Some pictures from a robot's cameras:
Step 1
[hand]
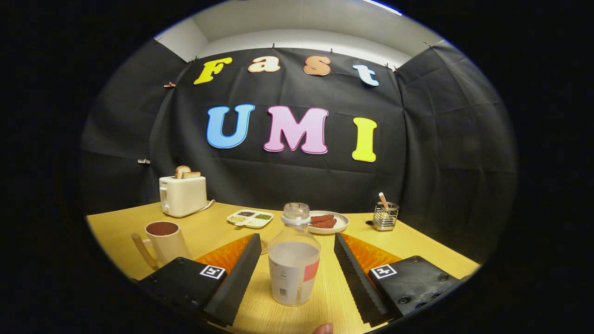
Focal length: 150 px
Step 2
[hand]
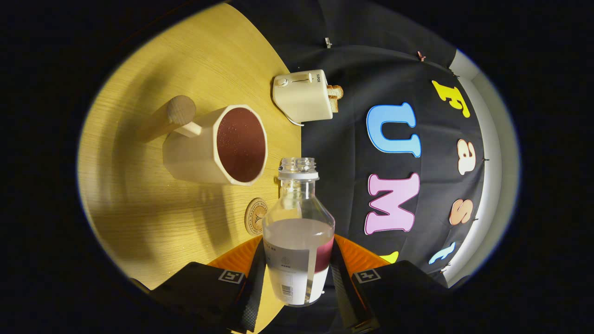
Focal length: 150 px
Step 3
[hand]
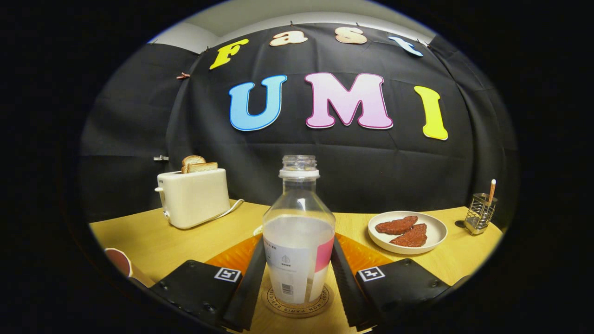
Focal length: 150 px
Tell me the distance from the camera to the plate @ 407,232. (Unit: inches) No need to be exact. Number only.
10
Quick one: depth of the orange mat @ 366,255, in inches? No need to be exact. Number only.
4
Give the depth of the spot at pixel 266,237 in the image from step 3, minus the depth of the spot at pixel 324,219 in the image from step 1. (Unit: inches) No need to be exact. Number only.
-18
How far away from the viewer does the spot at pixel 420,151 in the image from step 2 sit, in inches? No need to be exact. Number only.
24
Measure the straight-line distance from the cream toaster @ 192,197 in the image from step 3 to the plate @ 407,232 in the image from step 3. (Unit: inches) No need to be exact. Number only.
21
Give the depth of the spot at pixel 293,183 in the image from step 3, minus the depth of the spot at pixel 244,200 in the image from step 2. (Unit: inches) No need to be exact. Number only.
-6
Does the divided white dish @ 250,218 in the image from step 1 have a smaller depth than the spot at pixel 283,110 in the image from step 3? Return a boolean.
true
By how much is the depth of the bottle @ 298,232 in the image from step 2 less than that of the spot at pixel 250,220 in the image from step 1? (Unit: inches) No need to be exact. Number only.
14
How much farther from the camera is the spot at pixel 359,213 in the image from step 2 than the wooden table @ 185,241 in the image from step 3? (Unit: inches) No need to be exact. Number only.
18
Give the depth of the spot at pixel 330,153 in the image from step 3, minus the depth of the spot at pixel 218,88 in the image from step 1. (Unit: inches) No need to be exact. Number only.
-9
